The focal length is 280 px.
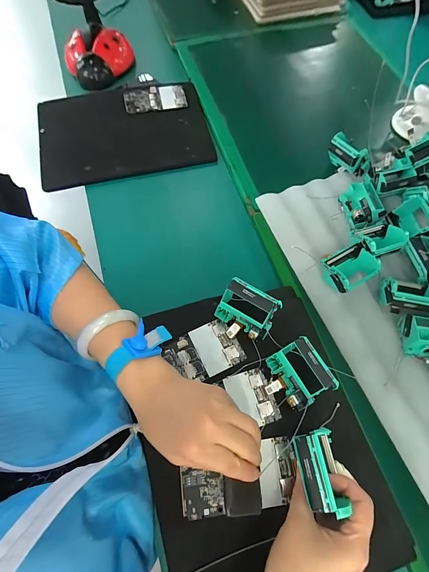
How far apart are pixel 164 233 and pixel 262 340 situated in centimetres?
41.2

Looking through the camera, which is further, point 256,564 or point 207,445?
point 256,564

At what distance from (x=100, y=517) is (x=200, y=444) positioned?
4.53 inches

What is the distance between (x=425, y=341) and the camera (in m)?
0.33

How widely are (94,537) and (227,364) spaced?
206 millimetres

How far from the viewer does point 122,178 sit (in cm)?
57.6

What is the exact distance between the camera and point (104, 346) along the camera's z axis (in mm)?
287

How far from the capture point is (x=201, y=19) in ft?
3.26

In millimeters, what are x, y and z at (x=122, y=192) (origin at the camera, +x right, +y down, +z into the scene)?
(-175, -167, 594)

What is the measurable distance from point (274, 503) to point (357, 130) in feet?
2.70

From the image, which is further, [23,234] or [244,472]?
[23,234]

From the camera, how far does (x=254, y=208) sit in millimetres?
511

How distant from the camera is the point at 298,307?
383mm

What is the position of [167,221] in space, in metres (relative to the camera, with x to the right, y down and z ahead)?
(-0.098, -0.128, 0.655)

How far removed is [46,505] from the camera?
0.15 m

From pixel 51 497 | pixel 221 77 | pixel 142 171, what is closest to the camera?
pixel 51 497

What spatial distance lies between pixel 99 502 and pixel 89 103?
0.68 meters

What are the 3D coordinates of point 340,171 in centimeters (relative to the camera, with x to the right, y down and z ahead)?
(23.7, -19.8, 54.3)

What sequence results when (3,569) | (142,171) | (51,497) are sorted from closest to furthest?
(3,569), (51,497), (142,171)

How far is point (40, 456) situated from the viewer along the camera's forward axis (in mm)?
201

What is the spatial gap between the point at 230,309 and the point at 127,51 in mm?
655

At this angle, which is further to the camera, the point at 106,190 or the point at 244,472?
the point at 106,190

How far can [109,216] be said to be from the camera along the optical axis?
0.63m
